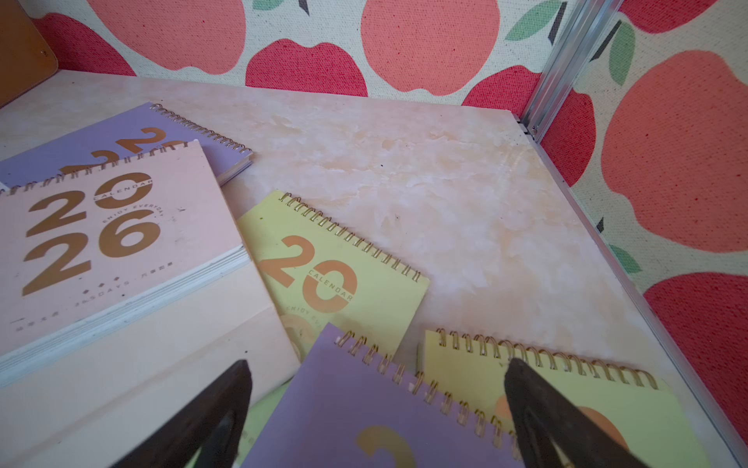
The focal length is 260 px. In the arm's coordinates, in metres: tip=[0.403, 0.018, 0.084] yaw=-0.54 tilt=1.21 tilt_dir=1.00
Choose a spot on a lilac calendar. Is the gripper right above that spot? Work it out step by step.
Lilac calendar: pixel (357, 413)
Where the gripper would land: (367, 405)
Offset right in the image ~ -0.004 m
Offset up in the image ~ -0.003 m
Image right, in the arm's axes = (cos(yaw), sin(yaw)) = (cos(-0.54), sin(-0.54)) = (0.858, -0.514)
Image up, in the arm's axes = (-sin(yaw), cos(yaw)) = (0.514, 0.858)
Move = offset right * image right + offset up * image up = -0.004 * (0.858, -0.514) + (-0.003) * (0.514, 0.858) = (-0.005, -0.001) m
Goal = tip + move = (0.403, 0.018) + (-0.005, -0.001) = (0.398, 0.017) m
Length of the move = sqrt((-0.005)**2 + (-0.001)**2) = 0.005 m
Lined up (within 0.02 m)? 0.005 < 0.02, so yes
